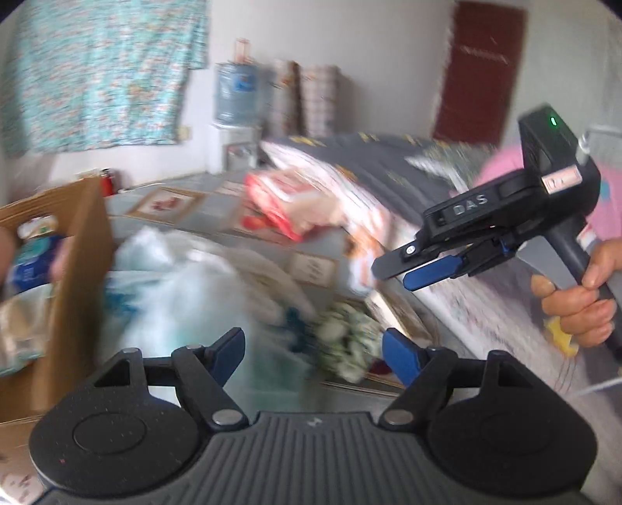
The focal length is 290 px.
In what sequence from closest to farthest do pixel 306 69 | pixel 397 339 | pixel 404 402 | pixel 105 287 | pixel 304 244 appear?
1. pixel 404 402
2. pixel 397 339
3. pixel 105 287
4. pixel 304 244
5. pixel 306 69

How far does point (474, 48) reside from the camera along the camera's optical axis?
1813mm

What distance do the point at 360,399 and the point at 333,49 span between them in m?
2.164

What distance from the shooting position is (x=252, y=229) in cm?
46.1

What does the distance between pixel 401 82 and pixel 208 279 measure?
8.518 feet

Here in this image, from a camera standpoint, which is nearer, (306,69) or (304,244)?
(304,244)

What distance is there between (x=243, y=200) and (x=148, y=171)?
1456mm

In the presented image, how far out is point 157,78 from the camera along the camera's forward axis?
1261 millimetres

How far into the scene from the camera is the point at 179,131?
1.543 meters

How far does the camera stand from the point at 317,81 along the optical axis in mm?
1606

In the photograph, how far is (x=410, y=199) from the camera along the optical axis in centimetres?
52.8

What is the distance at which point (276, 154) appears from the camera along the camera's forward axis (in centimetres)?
63.8

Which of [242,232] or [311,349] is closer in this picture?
[311,349]

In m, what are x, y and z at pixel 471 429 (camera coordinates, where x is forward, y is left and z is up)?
(0.051, -0.036, -0.037)

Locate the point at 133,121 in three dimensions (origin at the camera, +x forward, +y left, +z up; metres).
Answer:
(1.332, 1.060, 0.844)

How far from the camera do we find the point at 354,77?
1869 mm

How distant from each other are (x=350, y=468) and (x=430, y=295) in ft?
1.068

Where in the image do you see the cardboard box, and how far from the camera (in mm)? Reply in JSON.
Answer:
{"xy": [74, 280], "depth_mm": 195}
